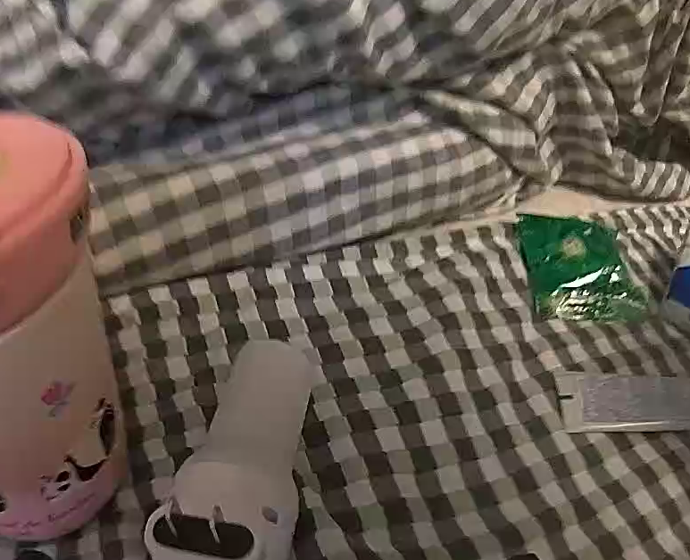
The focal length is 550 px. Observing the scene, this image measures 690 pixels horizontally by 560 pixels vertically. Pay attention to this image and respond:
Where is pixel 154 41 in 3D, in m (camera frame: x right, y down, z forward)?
(-0.068, -0.095, 0.188)

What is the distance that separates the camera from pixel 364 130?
27.8 centimetres

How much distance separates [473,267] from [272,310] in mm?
106

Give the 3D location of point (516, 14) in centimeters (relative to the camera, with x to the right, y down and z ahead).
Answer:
(8.8, -13.8, 24.7)

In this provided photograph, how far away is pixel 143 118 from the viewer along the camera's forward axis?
0.215 m

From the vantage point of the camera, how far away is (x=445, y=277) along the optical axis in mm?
274

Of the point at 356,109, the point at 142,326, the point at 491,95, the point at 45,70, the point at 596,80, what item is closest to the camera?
the point at 45,70

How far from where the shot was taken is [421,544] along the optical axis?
17.3 centimetres

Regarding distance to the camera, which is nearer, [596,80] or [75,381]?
[75,381]

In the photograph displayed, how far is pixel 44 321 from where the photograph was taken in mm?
120

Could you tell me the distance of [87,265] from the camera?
0.138m

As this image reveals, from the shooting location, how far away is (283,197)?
9.97 inches

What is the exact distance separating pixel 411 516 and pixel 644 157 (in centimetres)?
34.6

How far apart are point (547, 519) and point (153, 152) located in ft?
0.736

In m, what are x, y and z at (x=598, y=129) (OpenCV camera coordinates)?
(0.172, -0.110, 0.340)

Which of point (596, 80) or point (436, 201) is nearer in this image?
point (436, 201)

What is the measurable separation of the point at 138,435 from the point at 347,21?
0.192 m

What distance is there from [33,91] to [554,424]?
25.2cm

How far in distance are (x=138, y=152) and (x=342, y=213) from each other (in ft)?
0.333

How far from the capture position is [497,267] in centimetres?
28.5

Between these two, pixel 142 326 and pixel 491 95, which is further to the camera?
pixel 491 95

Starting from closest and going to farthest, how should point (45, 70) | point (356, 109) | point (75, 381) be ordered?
1. point (75, 381)
2. point (45, 70)
3. point (356, 109)

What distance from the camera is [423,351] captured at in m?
0.239
